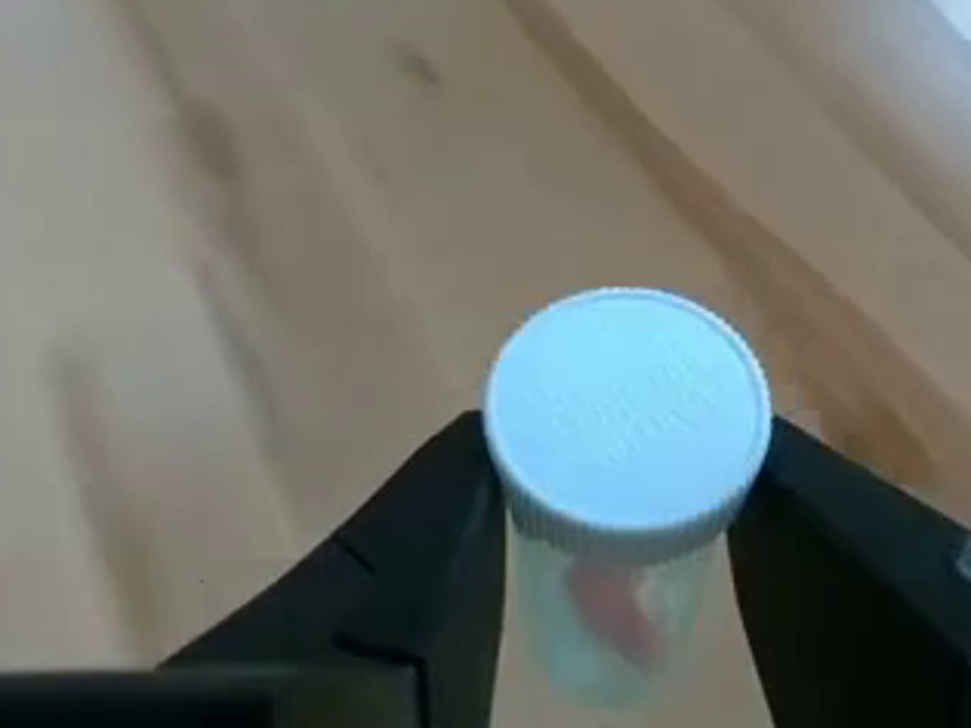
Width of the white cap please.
2.5 cm
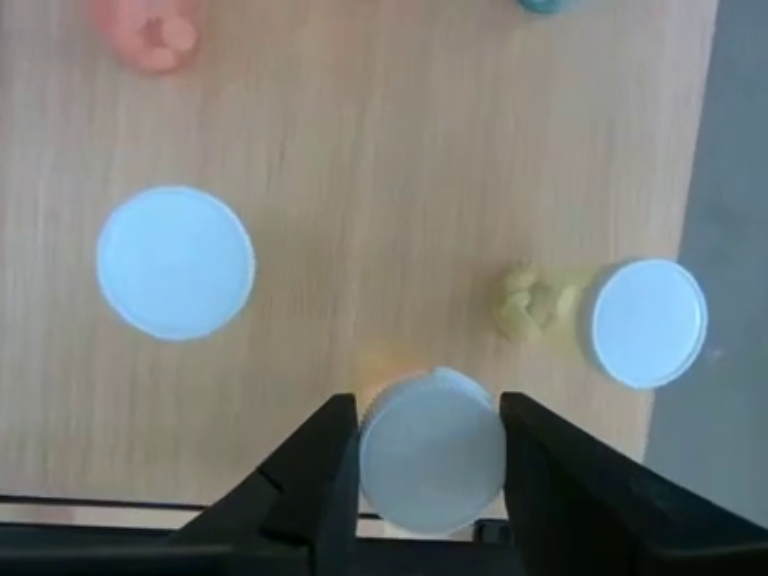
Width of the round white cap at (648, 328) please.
2.6 cm
